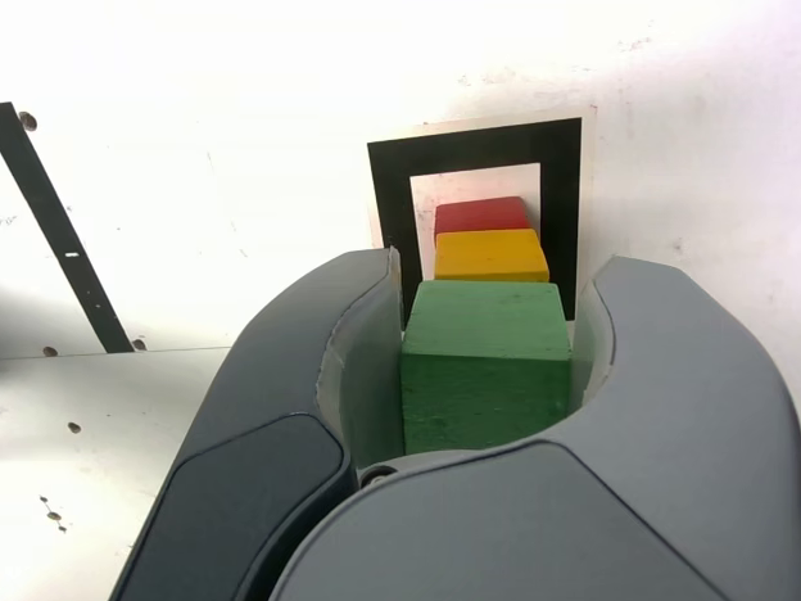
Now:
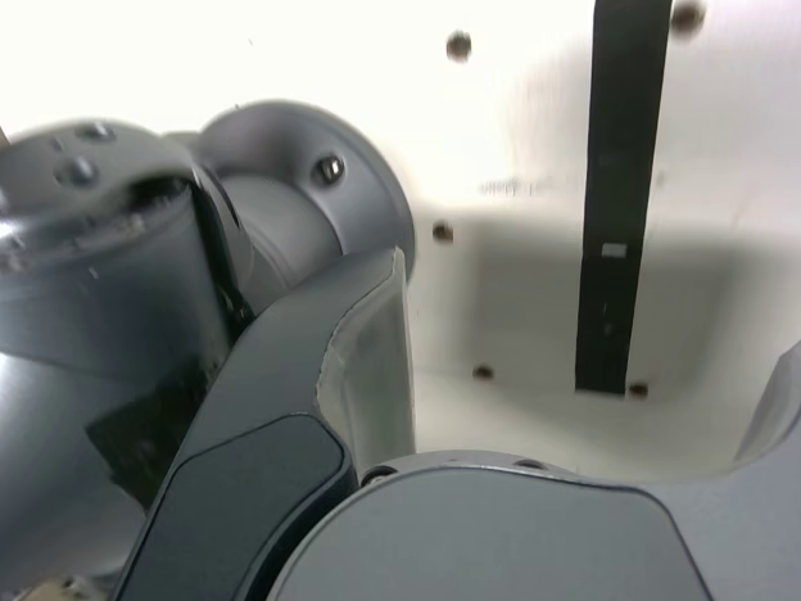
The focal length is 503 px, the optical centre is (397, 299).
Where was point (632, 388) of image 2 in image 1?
[135, 343]
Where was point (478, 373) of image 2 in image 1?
[46, 351]
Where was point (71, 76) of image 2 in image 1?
out of view
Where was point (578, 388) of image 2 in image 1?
[107, 350]
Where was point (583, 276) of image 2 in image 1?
[66, 273]
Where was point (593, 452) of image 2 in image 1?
[143, 396]
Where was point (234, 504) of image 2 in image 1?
on the gripper
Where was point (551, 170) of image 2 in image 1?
[11, 209]
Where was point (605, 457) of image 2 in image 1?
[151, 398]
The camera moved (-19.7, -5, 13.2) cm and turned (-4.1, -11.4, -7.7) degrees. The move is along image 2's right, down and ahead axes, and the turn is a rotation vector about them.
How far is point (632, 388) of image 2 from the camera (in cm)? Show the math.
Same point in image 1: (135, 343)
Lens distortion: small
Corrected for the turn = (135, 343) rotated by (4.1, 11.4, 7.7) degrees = (251, 279)
Shift in x = 251 - 632 = -381 px
Pixels from centre = 251 - 397 = -146 px
Depth = (focal length * move right - pixels from centre * move ahead) / shift = (503 * (-19.7) - (-146) * 13.2) / (-381) = (-9909.1 - (-1927.2)) / (-381) = -7981.9 / (-381) = 20.9 cm
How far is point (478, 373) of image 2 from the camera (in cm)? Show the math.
Same point in image 1: (46, 351)
Lens distortion: small
Corrected for the turn = (46, 351) rotated by (4.1, 11.4, 7.7) degrees = (177, 275)
Shift in x = 177 - 478 = -301 px
Pixels from centre = 177 - 397 = -220 px
Depth = (focal length * move right - pixels from centre * move ahead) / shift = (503 * (-19.7) - (-220) * 13.2) / (-301) = (-9909.1 - (-2904)) / (-301) = -7005.1 / (-301) = 23.3 cm
